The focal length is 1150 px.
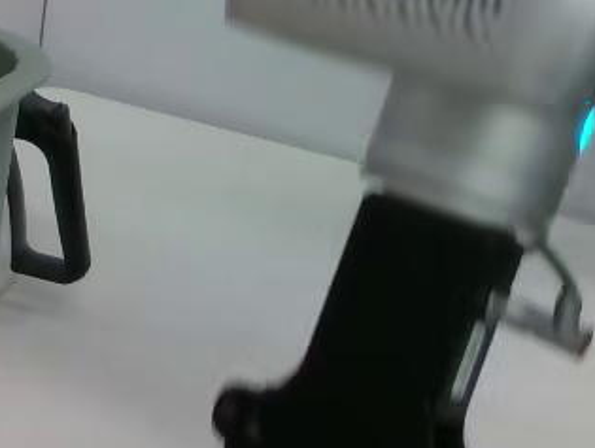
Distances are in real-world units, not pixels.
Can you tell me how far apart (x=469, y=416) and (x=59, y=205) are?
22.8 cm

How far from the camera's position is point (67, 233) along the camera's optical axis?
569 mm

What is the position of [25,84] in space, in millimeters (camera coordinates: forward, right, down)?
(304, -73, -37)

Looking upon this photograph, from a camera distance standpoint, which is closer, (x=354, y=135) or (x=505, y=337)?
(x=505, y=337)

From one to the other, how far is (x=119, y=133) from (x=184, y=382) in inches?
13.51

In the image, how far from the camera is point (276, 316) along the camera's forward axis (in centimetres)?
63.7

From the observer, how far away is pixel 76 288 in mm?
619

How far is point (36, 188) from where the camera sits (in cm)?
72.1

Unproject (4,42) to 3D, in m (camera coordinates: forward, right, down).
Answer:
(0.337, -0.087, -0.054)

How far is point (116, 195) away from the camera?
0.745 metres

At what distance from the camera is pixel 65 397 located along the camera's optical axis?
1.713ft

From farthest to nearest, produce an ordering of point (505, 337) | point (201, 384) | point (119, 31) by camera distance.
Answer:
point (119, 31)
point (505, 337)
point (201, 384)

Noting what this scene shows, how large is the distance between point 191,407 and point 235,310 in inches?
4.08

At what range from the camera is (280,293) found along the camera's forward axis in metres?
0.662

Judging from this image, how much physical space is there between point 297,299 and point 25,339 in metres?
0.167

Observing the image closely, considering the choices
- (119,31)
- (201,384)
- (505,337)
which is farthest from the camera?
(119,31)

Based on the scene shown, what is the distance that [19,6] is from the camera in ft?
2.835

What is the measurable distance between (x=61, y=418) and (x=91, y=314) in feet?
0.322

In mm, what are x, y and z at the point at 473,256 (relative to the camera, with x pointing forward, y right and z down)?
(337, 51, 9)

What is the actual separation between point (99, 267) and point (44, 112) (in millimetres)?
132

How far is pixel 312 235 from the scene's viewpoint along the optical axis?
751 mm

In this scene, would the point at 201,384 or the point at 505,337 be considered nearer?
the point at 201,384
